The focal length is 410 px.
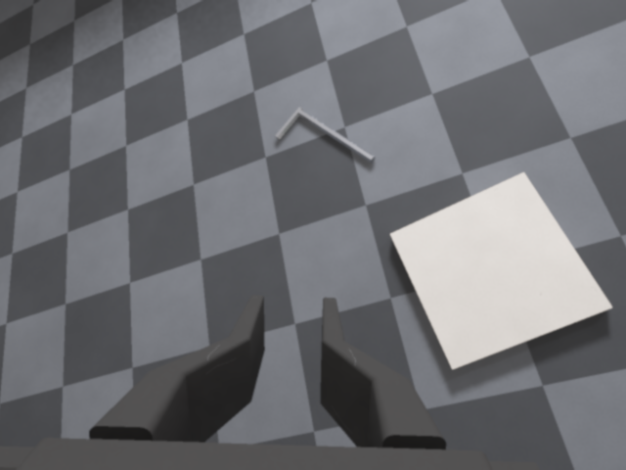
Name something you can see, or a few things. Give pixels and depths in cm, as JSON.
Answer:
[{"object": "tile", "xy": [496, 271], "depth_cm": 19.3}, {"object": "hex key", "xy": [326, 130], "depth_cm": 25.3}]

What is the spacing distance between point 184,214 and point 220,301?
6.7 cm

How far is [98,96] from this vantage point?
344 millimetres

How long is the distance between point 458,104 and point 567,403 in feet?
0.524

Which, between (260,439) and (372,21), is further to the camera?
(372,21)

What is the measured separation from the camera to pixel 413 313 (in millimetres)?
207

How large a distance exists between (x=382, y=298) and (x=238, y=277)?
0.289ft

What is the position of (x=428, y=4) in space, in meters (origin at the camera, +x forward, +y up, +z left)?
(0.259, 0.146, -0.073)

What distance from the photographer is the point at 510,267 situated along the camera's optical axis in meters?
0.191

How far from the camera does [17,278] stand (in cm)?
31.2

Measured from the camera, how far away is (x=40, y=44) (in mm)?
397

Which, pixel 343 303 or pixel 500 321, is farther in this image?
pixel 343 303

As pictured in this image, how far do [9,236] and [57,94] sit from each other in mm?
129

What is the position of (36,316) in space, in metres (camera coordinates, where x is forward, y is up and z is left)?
(0.294, -0.058, 0.194)

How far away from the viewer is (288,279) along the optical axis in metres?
0.236

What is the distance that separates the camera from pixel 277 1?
1.004 feet

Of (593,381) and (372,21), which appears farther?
(372,21)

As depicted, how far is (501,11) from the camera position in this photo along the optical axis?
0.240 metres
